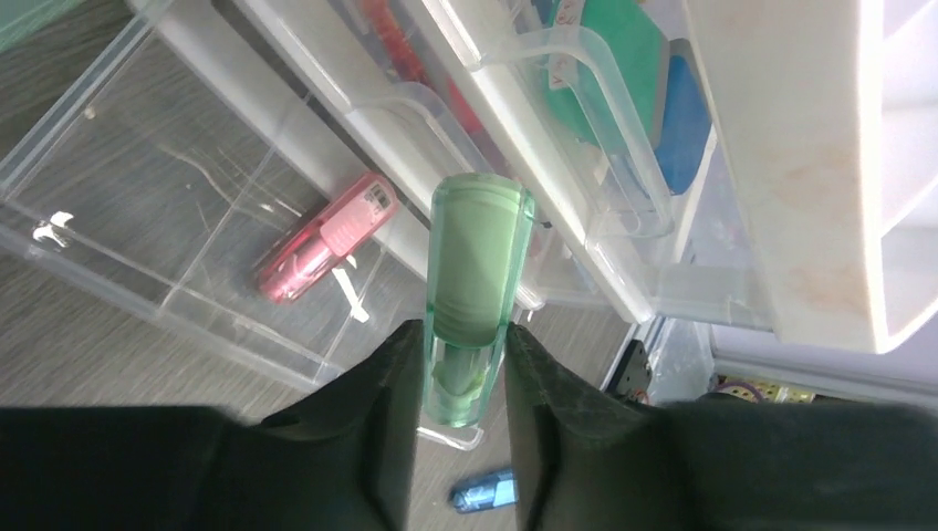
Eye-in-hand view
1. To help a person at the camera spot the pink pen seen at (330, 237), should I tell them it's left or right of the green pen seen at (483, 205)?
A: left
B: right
A
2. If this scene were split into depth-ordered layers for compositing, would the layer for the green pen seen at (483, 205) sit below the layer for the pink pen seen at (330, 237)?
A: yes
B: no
B
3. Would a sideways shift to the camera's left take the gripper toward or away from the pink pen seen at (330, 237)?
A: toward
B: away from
A
